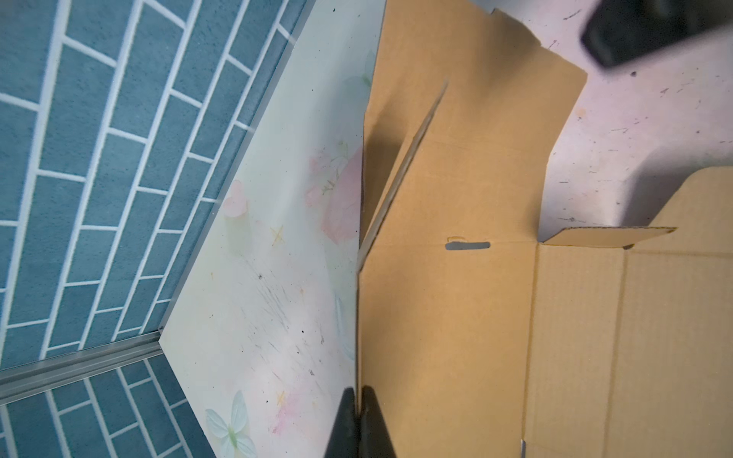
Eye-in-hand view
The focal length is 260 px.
Q1. Camera-wise, the surface at [342, 70] or the surface at [593, 205], which is closer? Answer in JSON.
A1. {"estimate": "surface at [593, 205]"}

Q2. distance camera the surface at [320, 312]
(in centimeters) Answer in JSON.
A2. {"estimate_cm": 29.8}

Q3. Which is closer to the camera if you compare the surface at [129, 90] and the surface at [525, 397]? Answer in JSON.
A3. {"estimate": "surface at [525, 397]"}

Q4. Find the distance between the surface at [323, 311] and the camera. (in centimeters) Answer in JSON.
A4. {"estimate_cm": 29.7}

Q5. distance from camera to the surface at [186, 171] (centimeters)? Answer in JSON.
A5. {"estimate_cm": 35.1}

